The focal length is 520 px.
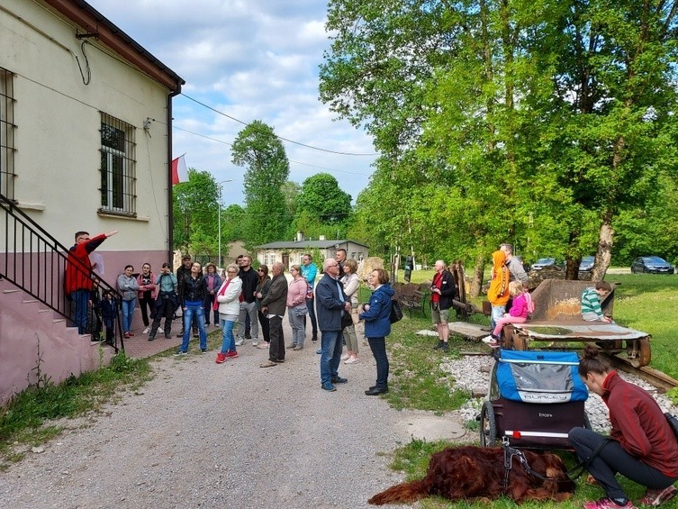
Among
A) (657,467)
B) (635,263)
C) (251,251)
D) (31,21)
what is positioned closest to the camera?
(657,467)

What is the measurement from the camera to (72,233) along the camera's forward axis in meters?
9.11

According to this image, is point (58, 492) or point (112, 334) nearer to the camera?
point (58, 492)

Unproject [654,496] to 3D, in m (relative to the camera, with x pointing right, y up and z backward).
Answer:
(2.24, -1.72, -3.73)

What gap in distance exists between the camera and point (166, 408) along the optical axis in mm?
6380

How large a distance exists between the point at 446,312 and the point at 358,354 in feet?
6.04

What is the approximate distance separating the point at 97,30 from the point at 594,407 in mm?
10054

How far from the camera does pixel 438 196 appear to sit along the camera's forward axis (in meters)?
15.2

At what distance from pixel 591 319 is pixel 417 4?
16.1 meters

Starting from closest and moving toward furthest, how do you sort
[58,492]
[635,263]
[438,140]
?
[58,492], [438,140], [635,263]

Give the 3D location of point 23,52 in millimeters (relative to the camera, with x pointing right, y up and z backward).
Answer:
(-4828, 3090, -7967)

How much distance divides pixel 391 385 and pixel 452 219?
8.16m

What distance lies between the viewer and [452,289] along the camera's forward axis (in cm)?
982

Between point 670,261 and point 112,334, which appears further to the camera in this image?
point 670,261

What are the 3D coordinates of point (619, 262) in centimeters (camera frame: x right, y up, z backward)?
(3039, -88, -5673)

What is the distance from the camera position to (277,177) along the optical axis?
6671 centimetres

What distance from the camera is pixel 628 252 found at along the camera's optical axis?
50995 mm

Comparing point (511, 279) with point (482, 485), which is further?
point (511, 279)

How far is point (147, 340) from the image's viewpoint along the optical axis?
10.6 meters

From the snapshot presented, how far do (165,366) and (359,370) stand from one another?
319cm

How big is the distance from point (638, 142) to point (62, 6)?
16.3 meters

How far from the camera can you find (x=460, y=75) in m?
14.7

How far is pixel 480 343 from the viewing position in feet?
35.1
